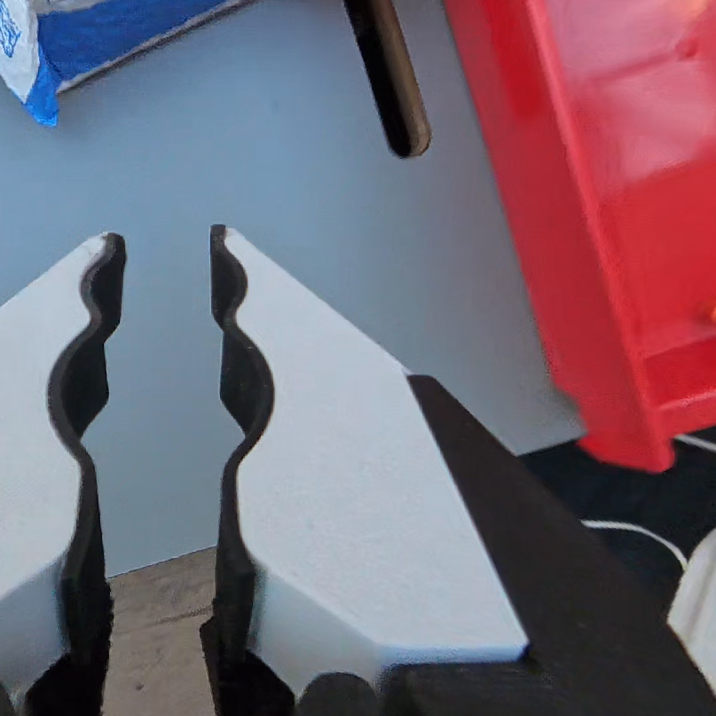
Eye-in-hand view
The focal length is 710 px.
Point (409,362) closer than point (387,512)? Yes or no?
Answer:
no
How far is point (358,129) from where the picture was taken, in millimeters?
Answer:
340 mm
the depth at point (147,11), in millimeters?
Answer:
268 mm
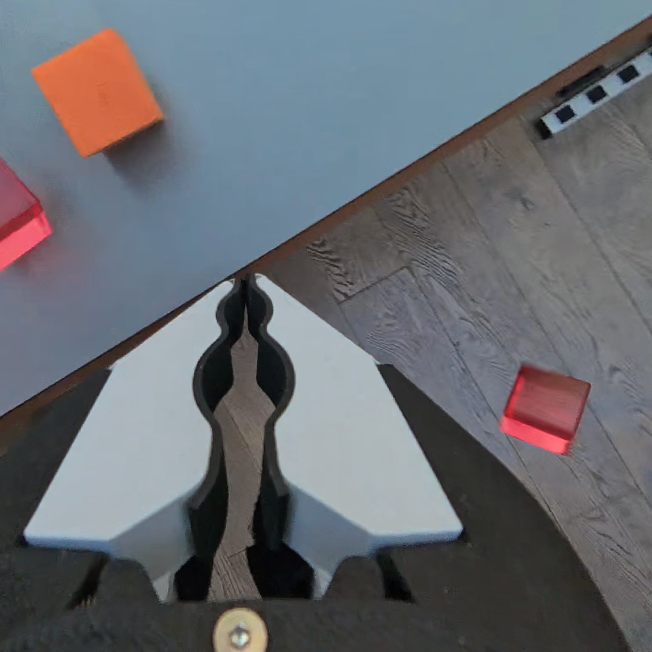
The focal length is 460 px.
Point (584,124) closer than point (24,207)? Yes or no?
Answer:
no
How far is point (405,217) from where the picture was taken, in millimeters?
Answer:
1009 mm
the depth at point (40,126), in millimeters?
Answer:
146 mm
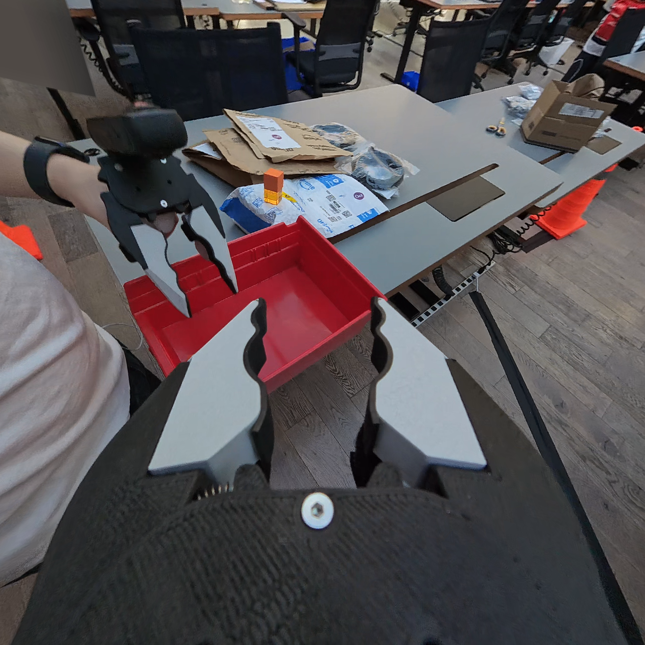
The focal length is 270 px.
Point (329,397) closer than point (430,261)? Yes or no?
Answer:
no
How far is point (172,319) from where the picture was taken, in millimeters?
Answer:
426 mm
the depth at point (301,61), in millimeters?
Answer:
2174 mm
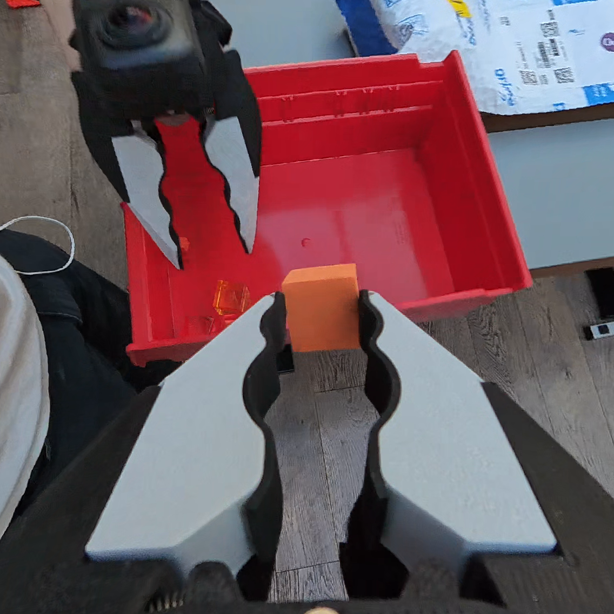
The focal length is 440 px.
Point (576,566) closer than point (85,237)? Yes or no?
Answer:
yes
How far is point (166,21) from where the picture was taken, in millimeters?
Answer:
170 mm
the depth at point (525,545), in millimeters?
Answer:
60 mm
